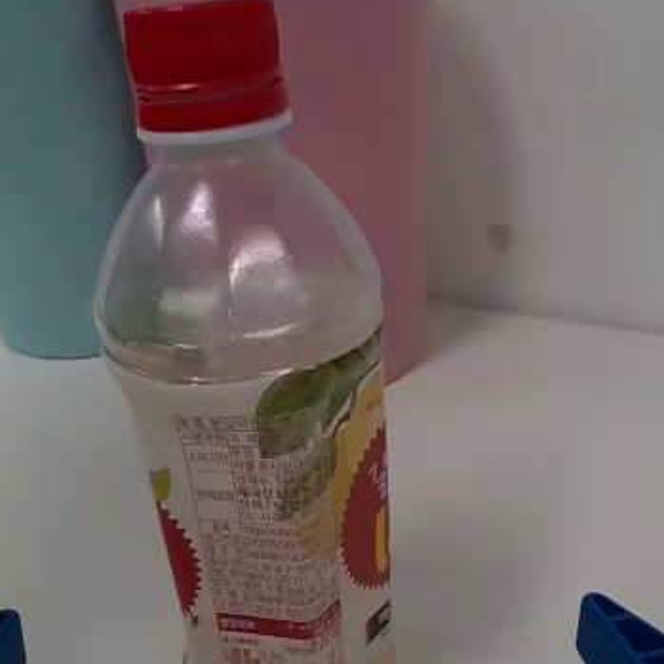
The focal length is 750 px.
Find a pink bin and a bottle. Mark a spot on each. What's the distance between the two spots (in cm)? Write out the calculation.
Pink bin: at (356, 29), depth ≈ 32.3 cm
Bottle: at (242, 328), depth ≈ 15.5 cm
Offset in the image plane ≈ 15.4 cm
Depth offset = 32.3 - 15.5 = 16.8 cm
Total distance = sqrt(offset in the image plane^2 + depth offset^2) = sqrt(15.4^2 + 16.8^2) = 22.8 cm
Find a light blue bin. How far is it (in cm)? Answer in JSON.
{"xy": [27, 105], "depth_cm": 40.3}
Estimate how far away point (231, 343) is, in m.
0.155
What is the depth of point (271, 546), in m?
0.181
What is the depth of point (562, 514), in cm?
32.4
